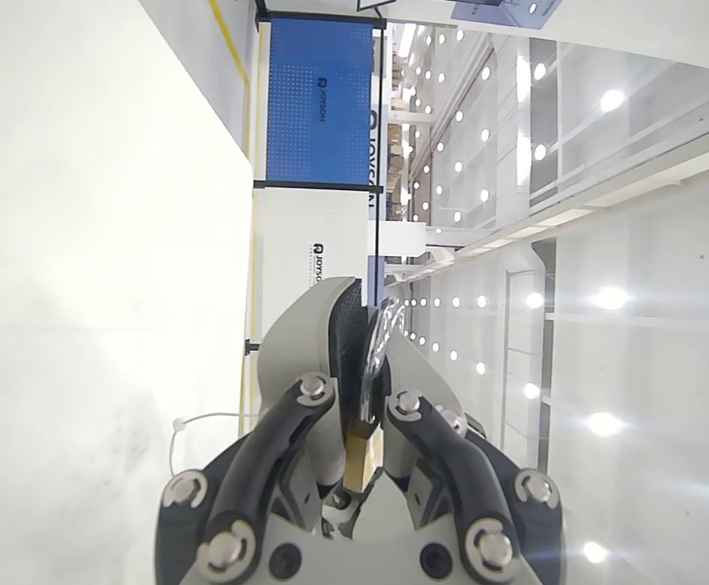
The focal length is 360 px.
Operator: How far away does the spot at <699, 205> sit from the point where this was shot, in centimeters?
Robot: I'd estimate 441 centimetres.
Operator: So how far away from us is the spot at <59, 212> in this picture, in centimeters?
Robot: About 23 centimetres from the camera.
Operator: Range to the spot at <668, 518>, in centimeters?
Robot: I'd estimate 428 centimetres.
Operator: At what distance from the camera does the spot at <288, 26> appear, in centimeters?
Robot: It's roughly 305 centimetres from the lens.
Operator: I'm checking: the spot at <669, 519> further than 200 centimetres from the camera? Write 1 for yes and 0 for no.
Robot: 1
